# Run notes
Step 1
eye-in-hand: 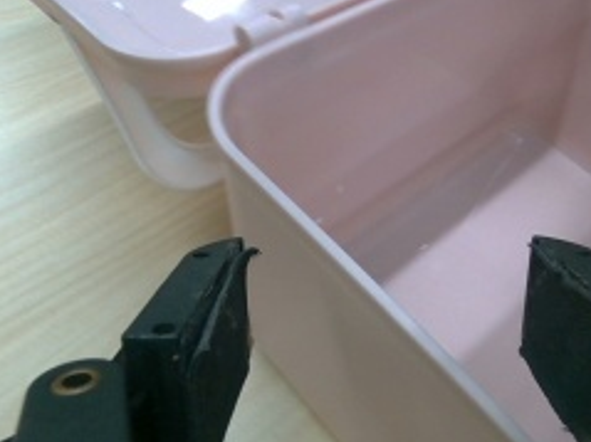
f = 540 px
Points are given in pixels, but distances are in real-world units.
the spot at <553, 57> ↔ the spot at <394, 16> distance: 14 cm
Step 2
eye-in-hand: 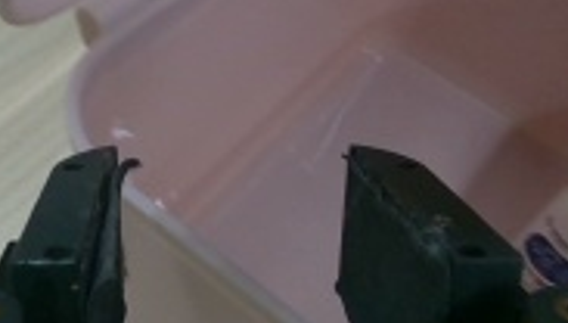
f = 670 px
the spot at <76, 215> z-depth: 8 cm
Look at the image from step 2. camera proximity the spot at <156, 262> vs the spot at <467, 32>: The spot at <156, 262>
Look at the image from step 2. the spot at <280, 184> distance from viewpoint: 28 cm
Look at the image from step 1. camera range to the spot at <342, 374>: 15 cm
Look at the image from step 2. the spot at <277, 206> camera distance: 27 cm
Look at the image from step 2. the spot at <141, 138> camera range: 19 cm
